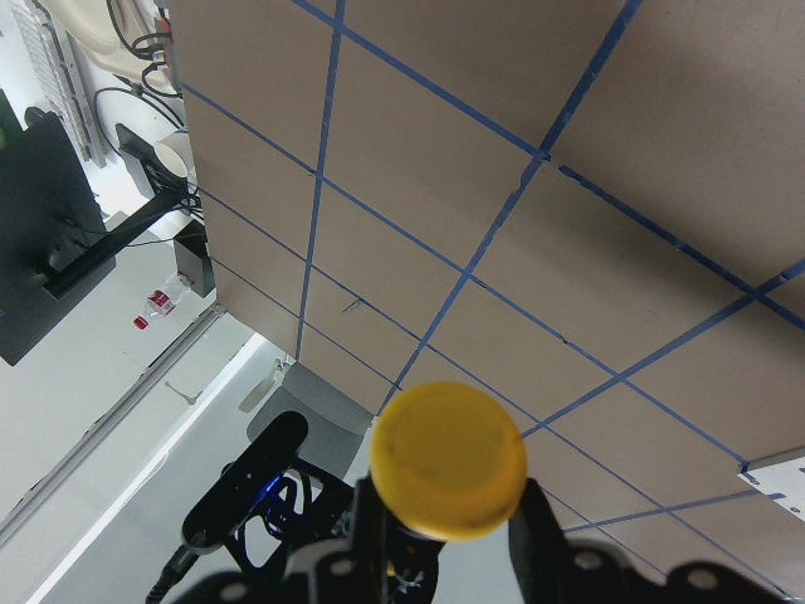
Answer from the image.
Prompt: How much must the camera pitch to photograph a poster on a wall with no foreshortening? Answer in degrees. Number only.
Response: 29

